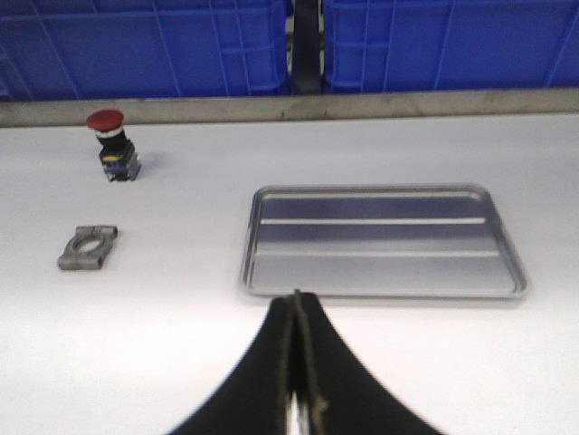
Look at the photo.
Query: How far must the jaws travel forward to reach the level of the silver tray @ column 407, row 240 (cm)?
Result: 26.3cm.
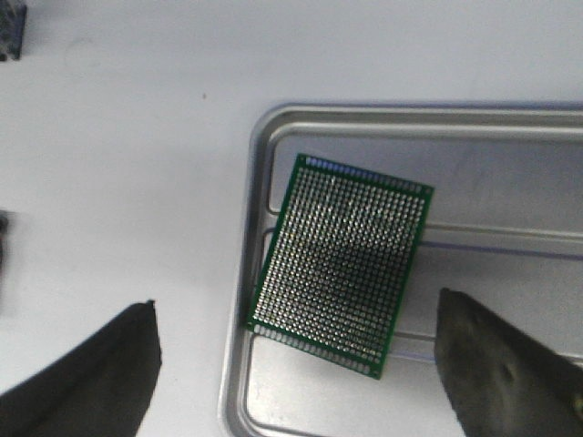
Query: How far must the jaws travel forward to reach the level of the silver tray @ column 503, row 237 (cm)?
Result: 5.9cm.
